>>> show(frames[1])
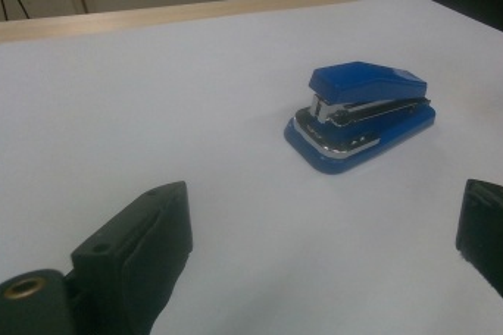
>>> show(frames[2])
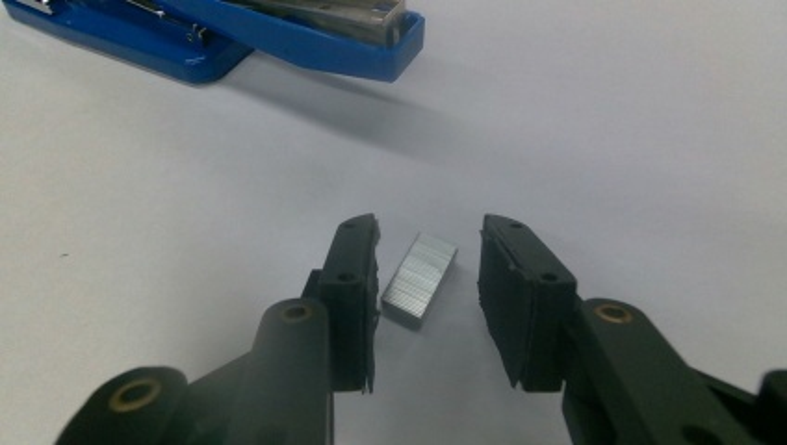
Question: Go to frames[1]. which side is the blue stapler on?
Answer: Right.

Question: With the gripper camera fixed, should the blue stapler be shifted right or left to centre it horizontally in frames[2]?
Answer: Right.

